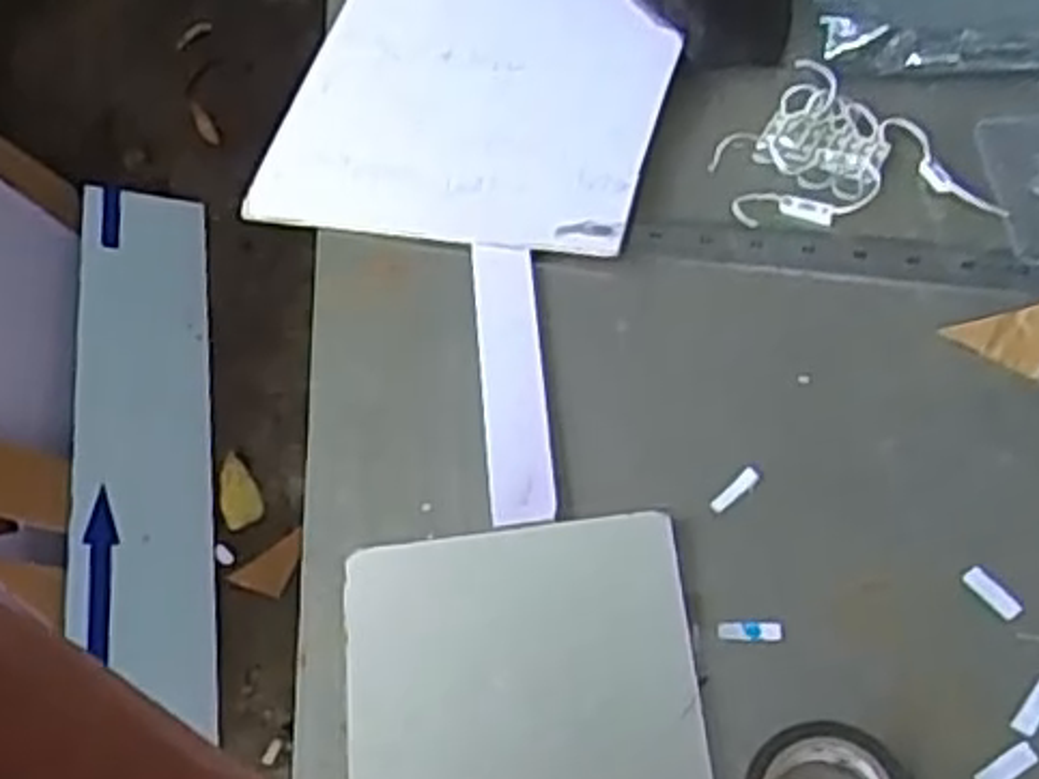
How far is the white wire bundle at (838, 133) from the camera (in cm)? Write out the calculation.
Edge pixels: (731, 213), (988, 200)
Actual size ~ 12.9 cm
Size in pixels = sqrt((988 - 731)**2 + (213 - 200)**2) = 257 px
Focal length ~ 1230 px
Distance = focal length * actual size / size in pixels = 1230 * 12.9 / 257 = 61.7 cm
